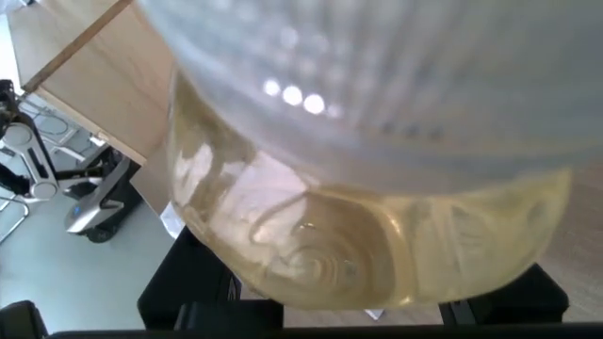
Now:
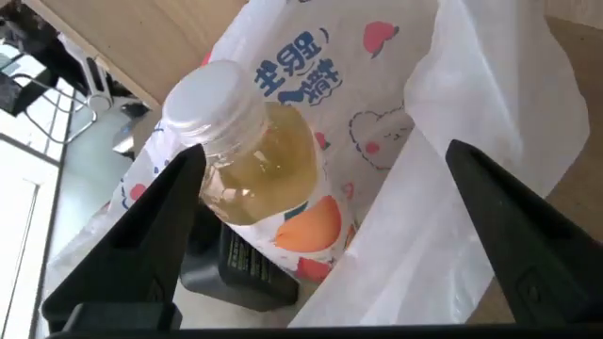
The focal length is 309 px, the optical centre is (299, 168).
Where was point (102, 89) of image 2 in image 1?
[46, 176]
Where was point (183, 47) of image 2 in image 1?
[160, 114]
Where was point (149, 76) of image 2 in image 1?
[137, 140]
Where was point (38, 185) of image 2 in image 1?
out of view
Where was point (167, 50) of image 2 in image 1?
[149, 119]
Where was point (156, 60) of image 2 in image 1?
[142, 127]
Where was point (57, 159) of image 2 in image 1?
out of view
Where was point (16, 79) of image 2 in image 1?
out of view
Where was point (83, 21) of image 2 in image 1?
[89, 110]
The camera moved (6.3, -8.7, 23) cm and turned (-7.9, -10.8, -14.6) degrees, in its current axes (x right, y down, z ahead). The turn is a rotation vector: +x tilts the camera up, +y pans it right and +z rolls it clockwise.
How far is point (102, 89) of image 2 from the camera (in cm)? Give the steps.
Match in image 1: (46, 176)
Lens distortion: small
With the camera's turn undone = (46, 176) rotated by (7.9, 10.8, 14.6) degrees = (138, 84)
Parallax in x = 138 − 102 = 36 px
Pixels from centre = 138 − 299 = -161 px
Depth = (focal length × move right − pixels from centre × move ahead) ÷ parallax = (309 × 6.3 − (-161) × 23) ÷ 36 = (1946.7 − (-3703)) ÷ 36 = 5649.7 ÷ 36 = 156.9 cm
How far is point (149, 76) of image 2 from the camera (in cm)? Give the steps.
Match in image 1: (137, 140)
Lens distortion: small
With the camera's turn undone = (137, 140) rotated by (7.9, 10.8, 14.6) degrees = (218, 69)
Parallax in x = 218 − 149 = 69 px
Pixels from centre = 218 − 299 = -81 px
Depth = (focal length × move right − pixels from centre × move ahead) ÷ parallax = (309 × 6.3 − (-81) × 23) ÷ 69 = (1946.7 − (-1863)) ÷ 69 = 3809.7 ÷ 69 = 55.2 cm
